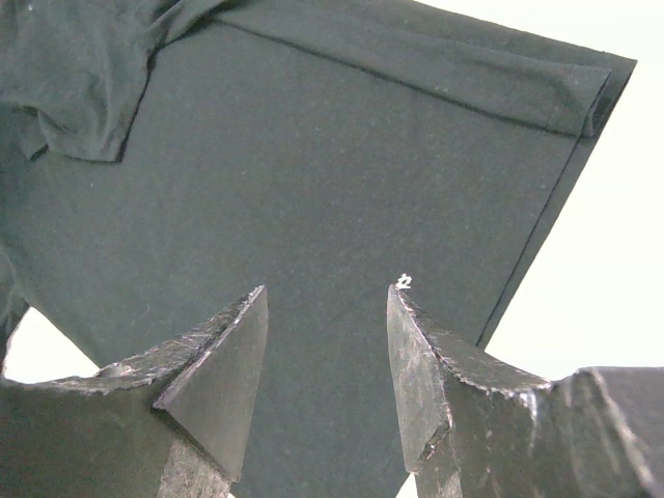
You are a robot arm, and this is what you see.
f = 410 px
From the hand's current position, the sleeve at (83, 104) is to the left.
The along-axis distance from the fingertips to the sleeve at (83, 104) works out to 30 centimeters.
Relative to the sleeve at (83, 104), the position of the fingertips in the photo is lower.
